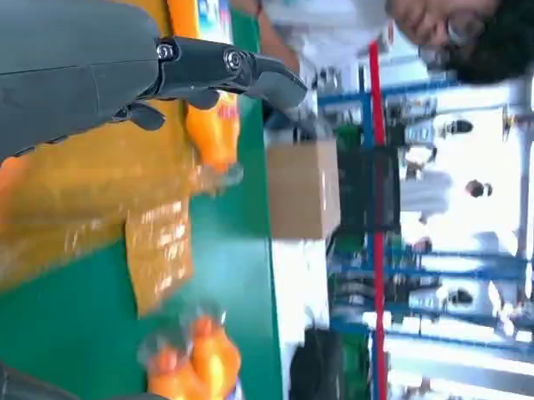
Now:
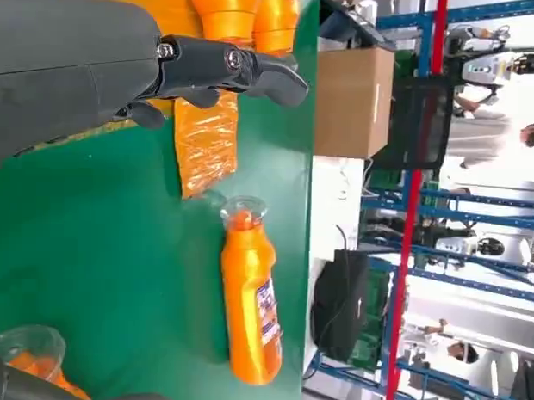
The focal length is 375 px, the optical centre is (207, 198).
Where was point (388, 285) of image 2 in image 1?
[368, 349]
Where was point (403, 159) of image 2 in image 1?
[363, 222]
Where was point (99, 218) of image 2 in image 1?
[49, 357]
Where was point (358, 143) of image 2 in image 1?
[312, 227]
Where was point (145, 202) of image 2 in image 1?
[100, 328]
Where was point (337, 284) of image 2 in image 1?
[310, 367]
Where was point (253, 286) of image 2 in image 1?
[220, 395]
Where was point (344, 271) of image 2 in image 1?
[317, 353]
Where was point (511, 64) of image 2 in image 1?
[444, 127]
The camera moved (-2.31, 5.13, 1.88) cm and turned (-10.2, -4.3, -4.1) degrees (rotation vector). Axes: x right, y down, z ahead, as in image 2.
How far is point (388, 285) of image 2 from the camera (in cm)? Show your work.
Same point in image 1: (368, 349)
Lens distortion: small
With the camera's turn undone = (368, 349) rotated by (10.2, 4.3, 4.1) degrees = (383, 291)
Parallax in y = 291 − 285 = 6 px, too small to triangulate
Estimated depth ≈ 254.9 cm
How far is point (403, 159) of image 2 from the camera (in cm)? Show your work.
Same point in image 1: (363, 222)
Lens distortion: small
With the camera's turn undone = (363, 222) rotated by (10.2, 4.3, 4.1) degrees = (398, 167)
Parallax in y = 167 − 159 = 8 px, too small to triangulate
Estimated depth ≈ 185.4 cm
